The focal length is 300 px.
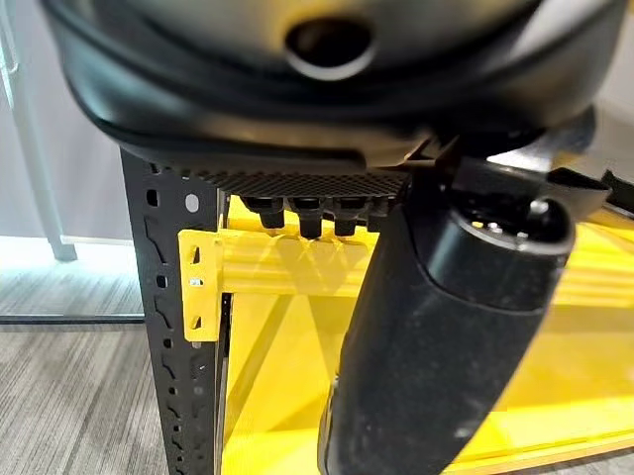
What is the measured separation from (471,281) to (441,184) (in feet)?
0.066

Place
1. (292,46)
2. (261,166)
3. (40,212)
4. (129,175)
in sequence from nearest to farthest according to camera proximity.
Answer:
1. (292,46)
2. (261,166)
3. (129,175)
4. (40,212)

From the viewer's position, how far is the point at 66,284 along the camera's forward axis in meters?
0.891

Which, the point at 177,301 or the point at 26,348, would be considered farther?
the point at 26,348

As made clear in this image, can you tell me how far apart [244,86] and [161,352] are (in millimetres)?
272

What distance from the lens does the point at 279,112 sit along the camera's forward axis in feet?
0.169

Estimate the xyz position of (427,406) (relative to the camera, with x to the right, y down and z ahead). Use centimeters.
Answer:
(2.3, 3.6, 7.1)

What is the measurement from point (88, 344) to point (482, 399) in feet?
3.076

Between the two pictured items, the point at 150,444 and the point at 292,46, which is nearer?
the point at 292,46

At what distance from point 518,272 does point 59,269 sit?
124.3cm

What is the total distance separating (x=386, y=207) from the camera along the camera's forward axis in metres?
0.105

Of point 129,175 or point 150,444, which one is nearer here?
point 129,175

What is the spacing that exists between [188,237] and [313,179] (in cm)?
15.2

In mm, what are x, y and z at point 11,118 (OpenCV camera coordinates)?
(-846, -353, 778)

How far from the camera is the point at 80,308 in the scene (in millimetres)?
833

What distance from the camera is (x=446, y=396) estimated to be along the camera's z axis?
2.70 inches

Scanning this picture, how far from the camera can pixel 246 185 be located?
82 mm

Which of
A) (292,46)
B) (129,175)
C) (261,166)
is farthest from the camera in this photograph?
(129,175)

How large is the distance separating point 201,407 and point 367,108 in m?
0.348

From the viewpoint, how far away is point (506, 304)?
0.057 m

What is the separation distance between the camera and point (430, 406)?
0.232ft

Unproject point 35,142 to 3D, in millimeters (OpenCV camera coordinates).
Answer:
(-823, -301, 827)

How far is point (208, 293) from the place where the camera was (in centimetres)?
22.0
